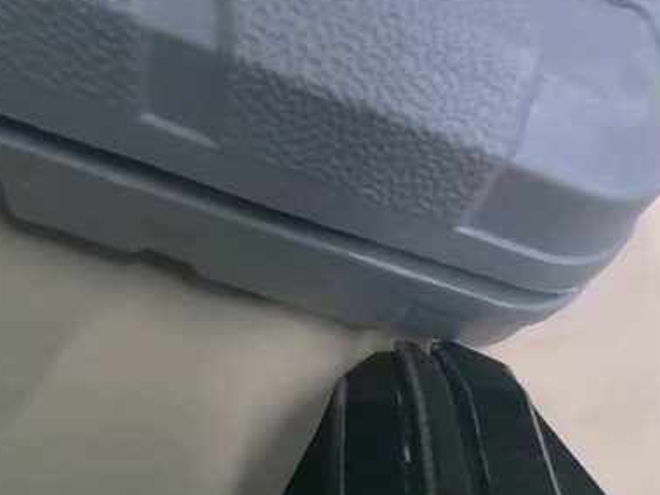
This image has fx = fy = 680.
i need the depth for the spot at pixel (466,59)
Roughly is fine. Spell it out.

sixty-six millimetres

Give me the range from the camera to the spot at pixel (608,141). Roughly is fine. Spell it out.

seventy-one millimetres

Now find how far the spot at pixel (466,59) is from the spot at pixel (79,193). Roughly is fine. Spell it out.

forty-five millimetres

